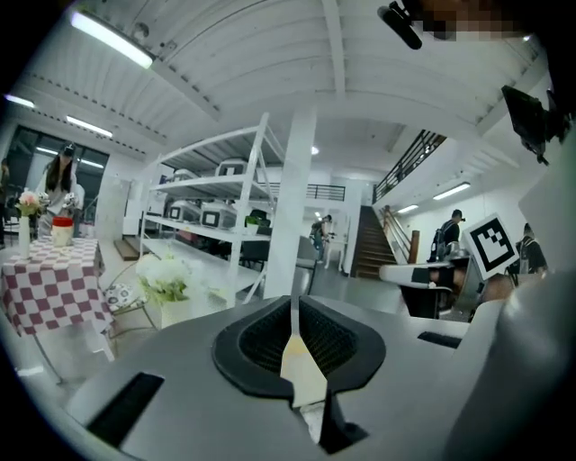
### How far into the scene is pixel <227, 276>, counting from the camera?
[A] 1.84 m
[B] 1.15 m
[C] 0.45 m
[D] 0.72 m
B

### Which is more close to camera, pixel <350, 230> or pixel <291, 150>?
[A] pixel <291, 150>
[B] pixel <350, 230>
A

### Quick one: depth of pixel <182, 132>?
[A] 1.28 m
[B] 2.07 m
B

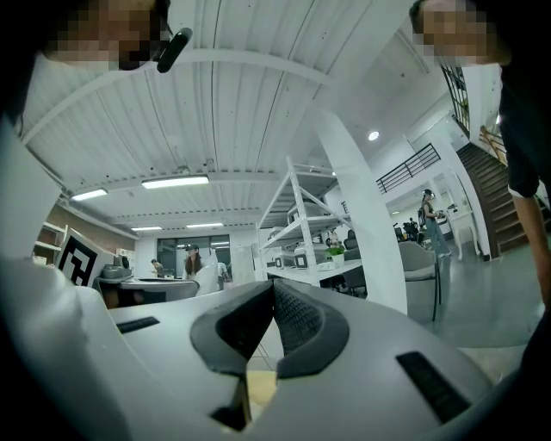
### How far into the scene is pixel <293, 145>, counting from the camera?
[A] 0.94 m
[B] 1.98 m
B

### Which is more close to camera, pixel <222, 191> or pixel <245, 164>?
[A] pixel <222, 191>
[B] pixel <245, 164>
B

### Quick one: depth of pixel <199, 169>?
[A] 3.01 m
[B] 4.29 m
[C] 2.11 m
C

